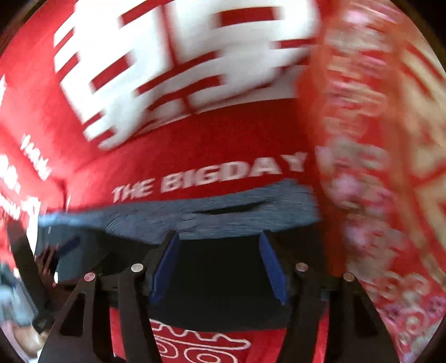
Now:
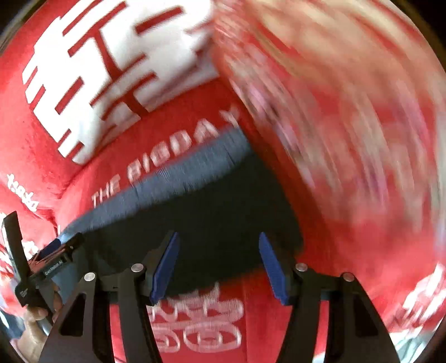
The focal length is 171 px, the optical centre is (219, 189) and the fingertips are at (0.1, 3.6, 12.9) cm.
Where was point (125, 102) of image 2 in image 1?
[177, 100]
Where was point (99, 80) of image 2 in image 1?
[152, 68]
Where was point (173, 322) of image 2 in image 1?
[179, 339]
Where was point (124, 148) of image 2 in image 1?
[163, 148]
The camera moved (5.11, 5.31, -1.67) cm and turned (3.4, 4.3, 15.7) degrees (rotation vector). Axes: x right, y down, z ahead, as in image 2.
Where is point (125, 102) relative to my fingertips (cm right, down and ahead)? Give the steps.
Match in image 1: (177, 100)
Lens distortion: too large to triangulate
Depth by eye ≈ 22.1 cm
Right of the camera ≈ -15.3 cm
Down from the camera ≈ -14.0 cm
From the fingertips = (right, down, depth) − fingertips = (-15.3, -14.0, 22.1) − (0.1, 3.6, 12.9) = (-15.4, -17.6, 9.2) cm
Would the fingertips close on that exact spot? no
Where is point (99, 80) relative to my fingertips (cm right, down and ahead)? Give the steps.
Match in image 1: (152, 68)
Lens distortion: too large to triangulate
Depth by eye ≈ 16.1 cm
Right of the camera ≈ -17.0 cm
Down from the camera ≈ -15.4 cm
From the fingertips = (right, down, depth) − fingertips = (-17.0, -15.4, 16.1) − (0.1, 3.6, 12.9) = (-17.1, -19.0, 3.2) cm
Would the fingertips close on that exact spot? no
